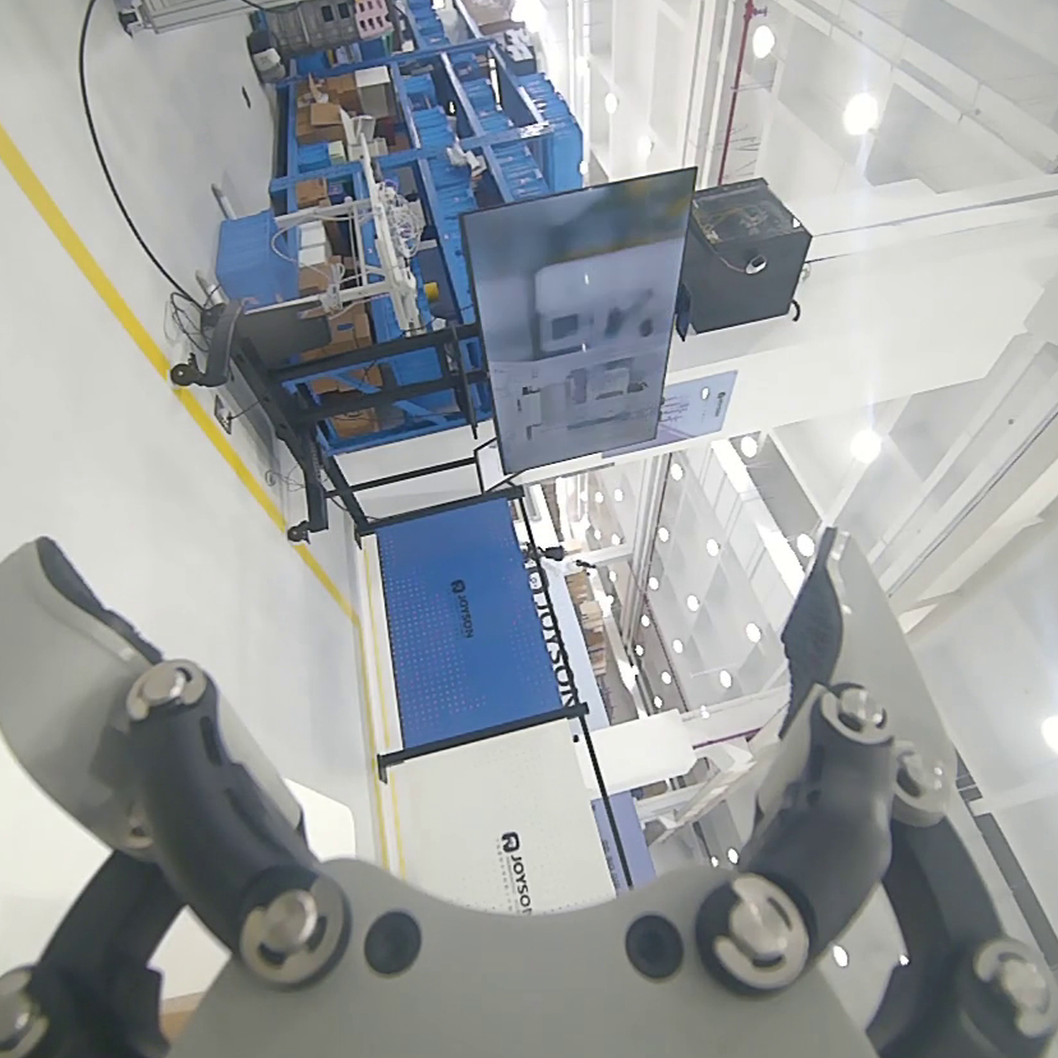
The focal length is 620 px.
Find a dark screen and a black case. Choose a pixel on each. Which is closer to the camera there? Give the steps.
Dark screen: at (573, 323), depth ≈ 252.7 cm
Black case: at (749, 256), depth ≈ 318.0 cm
Compare the depths: 252.7 < 318.0
Closer to the camera: dark screen
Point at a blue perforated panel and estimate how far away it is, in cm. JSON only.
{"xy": [459, 620], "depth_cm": 368.9}
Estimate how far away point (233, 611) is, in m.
2.060
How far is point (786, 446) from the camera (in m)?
5.919
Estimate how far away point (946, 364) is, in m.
3.995
